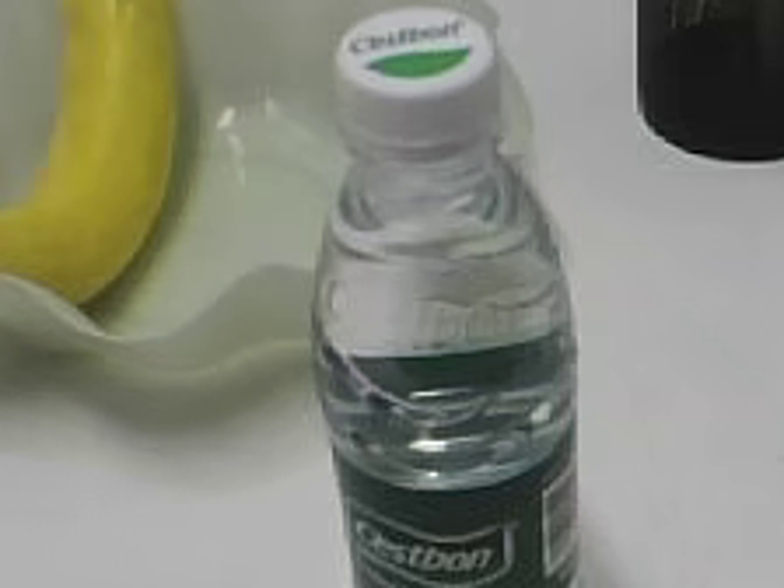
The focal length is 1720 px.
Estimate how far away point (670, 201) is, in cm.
57.3
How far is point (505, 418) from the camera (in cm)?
37.2
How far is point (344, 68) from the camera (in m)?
0.327
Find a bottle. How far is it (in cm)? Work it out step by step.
Location: (442, 299)
Opposite edges: (315, 355), (571, 345)
Size in the image = sqrt((571 - 315)**2 + (355 - 345)**2) = 256 px
True size ~ 5.5 cm
Distance = focal length * true size / size in the image = 1720 * 5.5 / 256 = 37.0 cm
